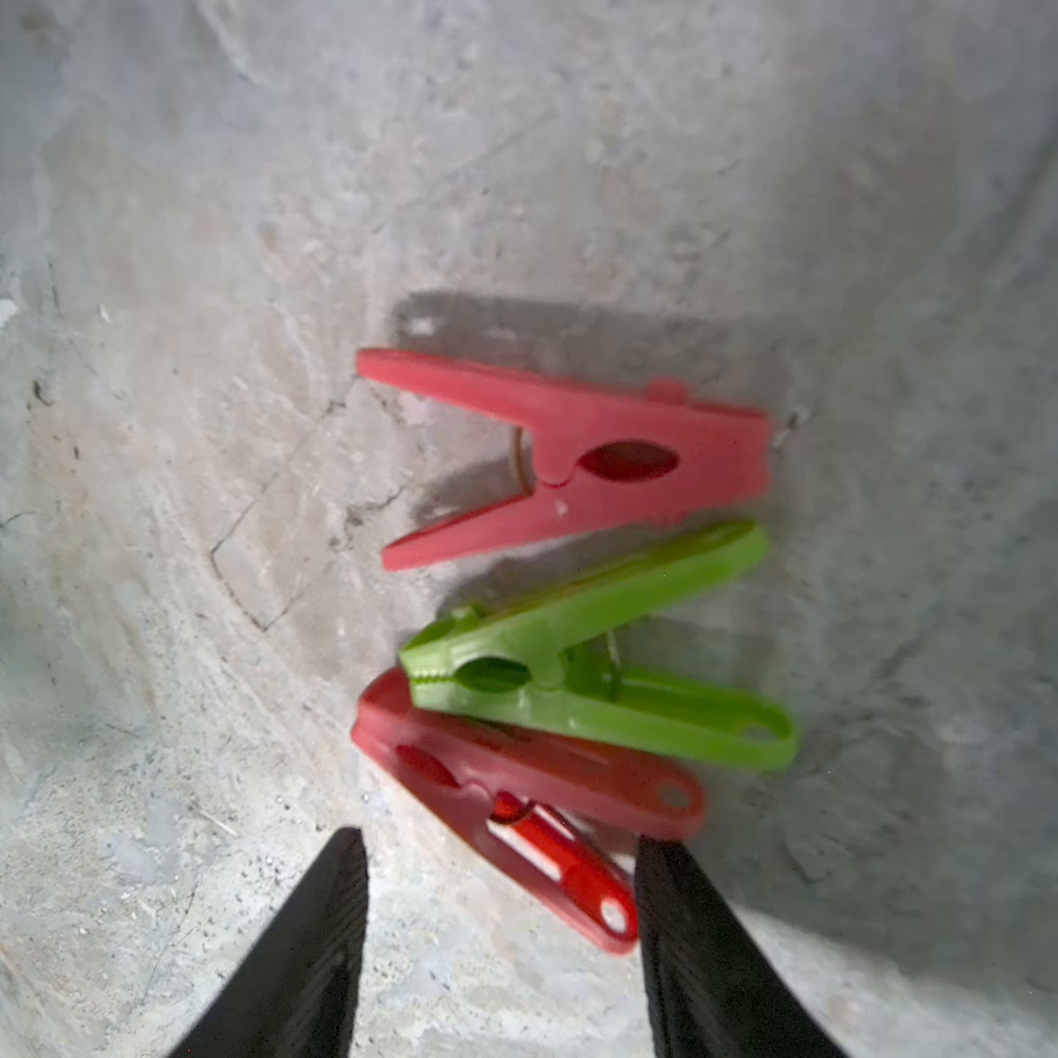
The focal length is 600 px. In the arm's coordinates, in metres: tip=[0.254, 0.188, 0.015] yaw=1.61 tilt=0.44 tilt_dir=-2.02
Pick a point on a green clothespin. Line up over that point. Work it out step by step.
Green clothespin: at (518, 666)
Where the gripper would land: (491, 854)
Offset right in the picture ≈ 0.002 m
Offset up in the picture ≈ 0.031 m
Picture right, in the arm's axes = (cos(yaw), sin(yaw)) = (cos(1.61), sin(1.61)) = (-0.039, 0.999)
Picture up, in the arm's axes = (-sin(yaw), cos(yaw)) = (-0.999, -0.039)
Move = offset right × picture right + offset up × picture up = 0.002 × (-0.039, 0.999) + 0.031 × (-0.999, -0.039) = (-0.031, 0.001) m
Goal = tip + move = (0.254, 0.188) + (-0.031, 0.001) = (0.223, 0.189) m
Length of the move = √((-0.031)² + 0.001²) = 0.031 m
Lined up before moving (within 0.02 m)? 0.031 ≥ 0.02, so no
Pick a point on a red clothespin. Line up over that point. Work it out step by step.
Red clothespin: at (637, 457)
Where the gripper would land: (491, 854)
Offset right in the picture ≈ 0.018 m
Offset up in the picture ≈ 0.061 m
Picture right, in the arm's axes = (cos(yaw), sin(yaw)) = (cos(1.61), sin(1.61)) = (-0.039, 0.999)
Picture up, in the arm's axes = (-sin(yaw), cos(yaw)) = (-0.999, -0.039)
Move = offset right × picture right + offset up × picture up = 0.018 × (-0.039, 0.999) + 0.061 × (-0.999, -0.039) = (-0.062, 0.016) m
Goal = tip + move = (0.254, 0.188) + (-0.062, 0.016) = (0.192, 0.204) m
Length of the move = √((-0.062)² + 0.016²) = 0.064 m
Lined up before moving (within 0.02 m)? 0.064 ≥ 0.02, so no
